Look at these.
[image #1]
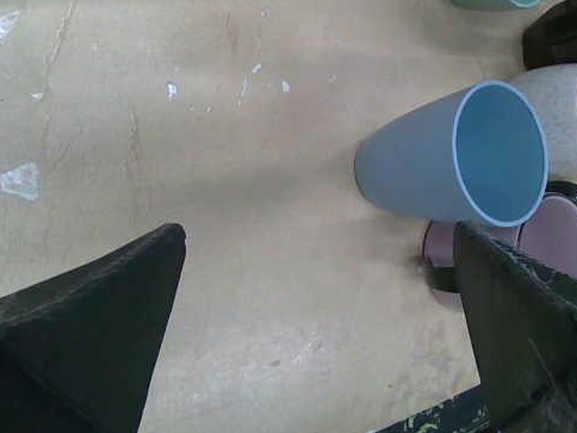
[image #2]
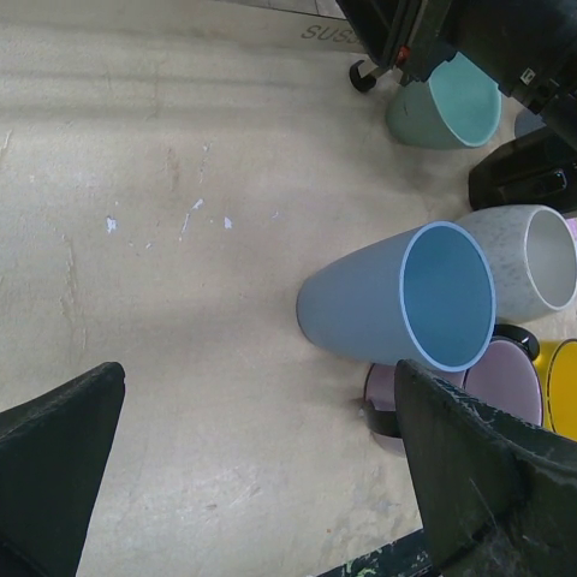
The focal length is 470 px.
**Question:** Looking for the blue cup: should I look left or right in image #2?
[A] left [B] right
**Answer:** [B] right

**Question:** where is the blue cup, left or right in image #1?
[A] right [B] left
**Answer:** [A] right

